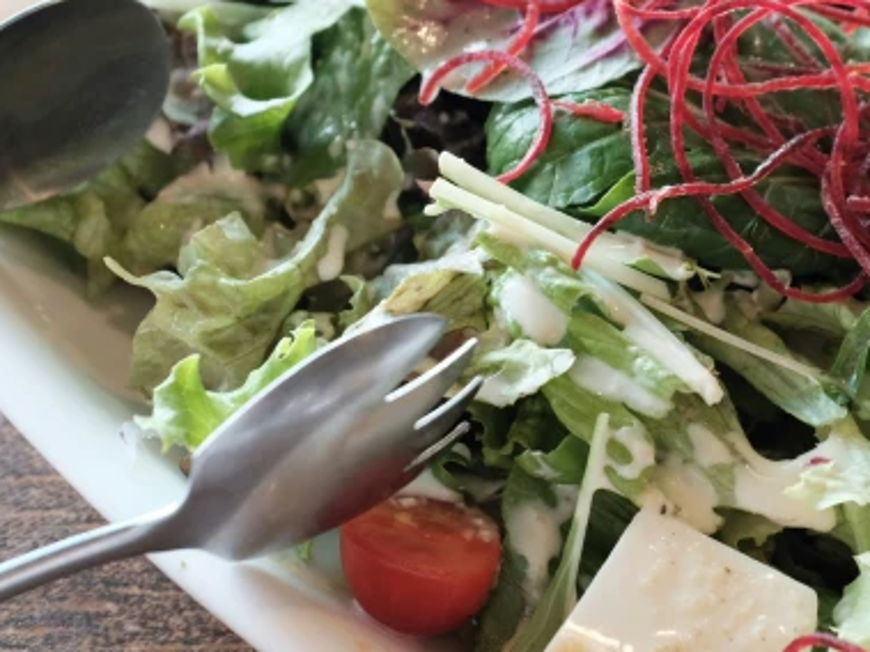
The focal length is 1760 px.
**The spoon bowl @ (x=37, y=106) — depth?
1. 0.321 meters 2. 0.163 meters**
1

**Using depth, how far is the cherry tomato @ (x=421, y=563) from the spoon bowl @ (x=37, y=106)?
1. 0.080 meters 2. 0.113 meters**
2

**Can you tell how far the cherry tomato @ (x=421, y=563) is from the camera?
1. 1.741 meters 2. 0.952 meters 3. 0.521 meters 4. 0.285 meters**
4

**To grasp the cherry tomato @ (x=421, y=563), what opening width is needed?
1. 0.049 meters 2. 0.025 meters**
2

